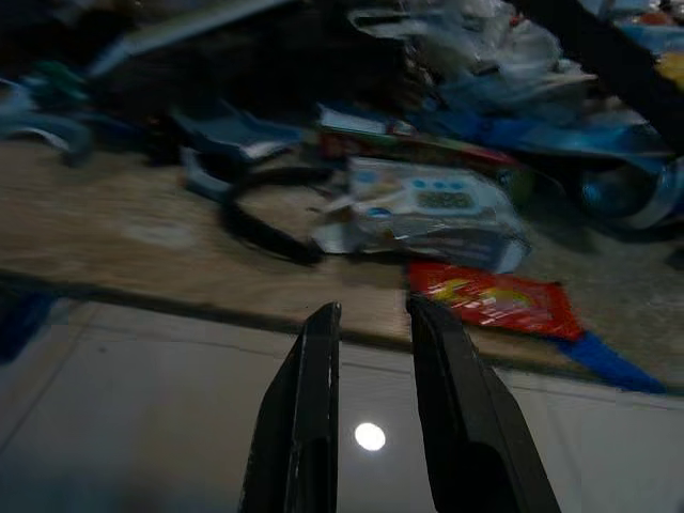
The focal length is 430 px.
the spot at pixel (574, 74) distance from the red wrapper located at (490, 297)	16 cm
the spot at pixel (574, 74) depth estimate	26 cm
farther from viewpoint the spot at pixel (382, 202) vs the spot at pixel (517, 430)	the spot at pixel (382, 202)
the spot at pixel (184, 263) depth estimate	19 cm
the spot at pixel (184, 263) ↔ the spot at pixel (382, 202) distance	10 cm
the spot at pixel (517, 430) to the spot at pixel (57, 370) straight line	108 cm
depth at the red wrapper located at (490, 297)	19 cm
